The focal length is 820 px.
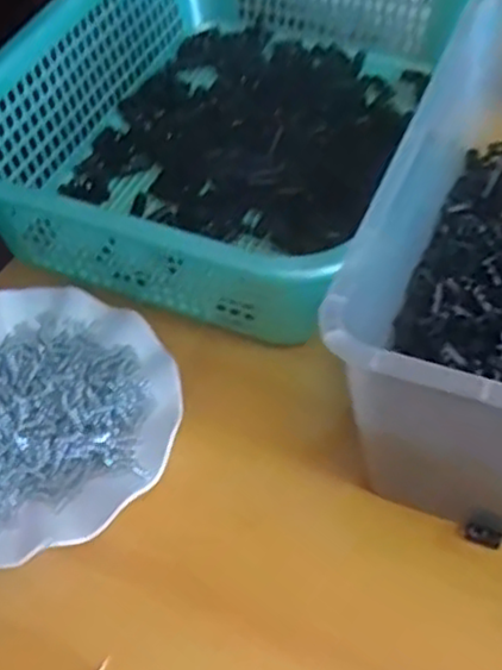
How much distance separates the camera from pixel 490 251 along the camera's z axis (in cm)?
50.4

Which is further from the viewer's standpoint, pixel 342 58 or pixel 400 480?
pixel 342 58

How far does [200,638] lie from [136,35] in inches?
19.33

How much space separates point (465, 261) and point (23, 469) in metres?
0.282

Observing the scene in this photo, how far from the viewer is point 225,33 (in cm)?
74.9

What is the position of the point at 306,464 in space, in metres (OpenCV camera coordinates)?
(0.031, 0.074, 0.465)

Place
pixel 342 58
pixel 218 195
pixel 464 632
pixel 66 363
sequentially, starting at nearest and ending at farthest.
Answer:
pixel 464 632
pixel 66 363
pixel 218 195
pixel 342 58

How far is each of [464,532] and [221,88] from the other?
42.3cm

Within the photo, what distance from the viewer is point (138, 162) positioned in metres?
0.637

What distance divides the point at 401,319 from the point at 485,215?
0.103 metres

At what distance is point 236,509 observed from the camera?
43.8 cm

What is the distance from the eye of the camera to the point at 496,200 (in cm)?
52.1

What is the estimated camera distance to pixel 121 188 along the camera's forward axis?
2.018 feet

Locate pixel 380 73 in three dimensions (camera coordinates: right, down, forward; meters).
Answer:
(0.104, -0.211, 0.705)

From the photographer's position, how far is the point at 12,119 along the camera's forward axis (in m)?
0.578

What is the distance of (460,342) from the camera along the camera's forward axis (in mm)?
458

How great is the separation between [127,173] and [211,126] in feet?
0.251

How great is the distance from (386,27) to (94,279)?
346 mm

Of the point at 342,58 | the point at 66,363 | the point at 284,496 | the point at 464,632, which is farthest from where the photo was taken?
the point at 342,58

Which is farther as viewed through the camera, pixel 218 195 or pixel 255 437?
pixel 218 195

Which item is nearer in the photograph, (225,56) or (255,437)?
(255,437)

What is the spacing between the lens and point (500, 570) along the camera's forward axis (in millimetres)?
420

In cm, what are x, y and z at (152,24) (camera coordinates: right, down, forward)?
(-8.2, -25.4, 70.5)
